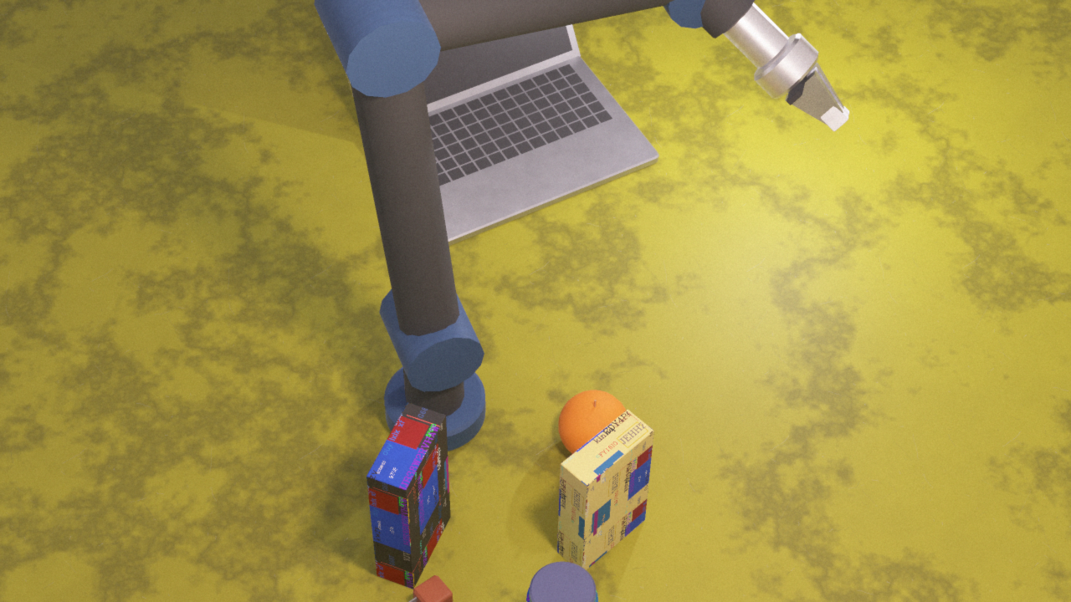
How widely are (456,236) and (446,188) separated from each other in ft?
0.256

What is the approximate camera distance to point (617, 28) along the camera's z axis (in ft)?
8.202

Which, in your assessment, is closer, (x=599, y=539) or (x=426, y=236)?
(x=426, y=236)

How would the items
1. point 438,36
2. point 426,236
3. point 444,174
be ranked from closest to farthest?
point 438,36 → point 426,236 → point 444,174

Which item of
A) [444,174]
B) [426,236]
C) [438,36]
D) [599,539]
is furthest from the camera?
[444,174]

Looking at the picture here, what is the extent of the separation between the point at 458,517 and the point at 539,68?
26.73 inches

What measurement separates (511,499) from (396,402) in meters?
0.167

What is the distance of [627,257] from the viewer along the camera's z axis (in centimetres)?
224.7

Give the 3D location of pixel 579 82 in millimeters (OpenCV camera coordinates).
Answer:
(56, -280, 2417)

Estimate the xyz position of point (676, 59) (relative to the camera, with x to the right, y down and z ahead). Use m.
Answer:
(0.184, -0.314, 2.463)

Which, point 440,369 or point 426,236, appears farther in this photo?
point 440,369

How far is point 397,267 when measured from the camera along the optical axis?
185.8 cm

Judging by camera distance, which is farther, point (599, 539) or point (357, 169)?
point (357, 169)

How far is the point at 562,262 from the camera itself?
2241 millimetres

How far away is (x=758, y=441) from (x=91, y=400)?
0.742m

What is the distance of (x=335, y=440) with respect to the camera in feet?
6.811

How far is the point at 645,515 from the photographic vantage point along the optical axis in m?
2.007

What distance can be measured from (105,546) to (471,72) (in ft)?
2.545

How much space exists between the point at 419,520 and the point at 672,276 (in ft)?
1.642

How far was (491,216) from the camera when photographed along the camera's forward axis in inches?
89.37

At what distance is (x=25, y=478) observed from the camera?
2.040 m

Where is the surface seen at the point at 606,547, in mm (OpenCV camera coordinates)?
(74, 258, 1977)

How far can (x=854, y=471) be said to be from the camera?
6.748 ft
